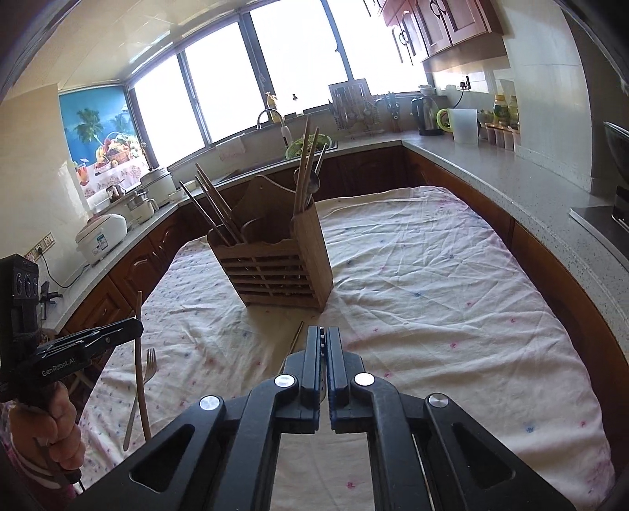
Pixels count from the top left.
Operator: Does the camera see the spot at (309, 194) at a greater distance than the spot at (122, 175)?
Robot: no
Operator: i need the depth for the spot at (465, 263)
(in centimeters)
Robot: ~32.4cm
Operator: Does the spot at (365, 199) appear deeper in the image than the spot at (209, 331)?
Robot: yes
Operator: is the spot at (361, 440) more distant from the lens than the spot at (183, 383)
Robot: no
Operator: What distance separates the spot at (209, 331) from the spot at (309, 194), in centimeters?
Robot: ~26.3cm
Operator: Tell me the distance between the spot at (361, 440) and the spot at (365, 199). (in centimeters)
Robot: ~52.1cm
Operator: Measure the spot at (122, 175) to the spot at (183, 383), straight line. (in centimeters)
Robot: ~219.4cm
